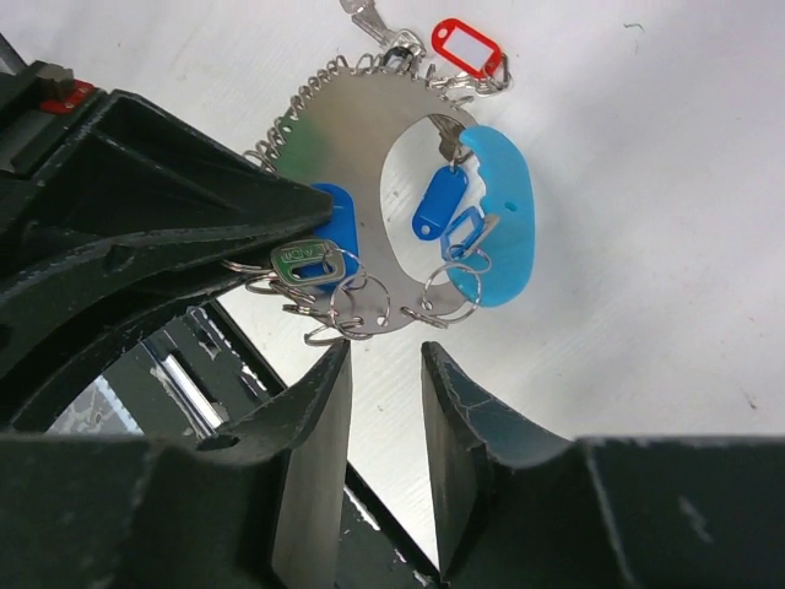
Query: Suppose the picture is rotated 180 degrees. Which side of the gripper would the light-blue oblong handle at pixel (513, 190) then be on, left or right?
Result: left
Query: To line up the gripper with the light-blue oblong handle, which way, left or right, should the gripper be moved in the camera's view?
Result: right
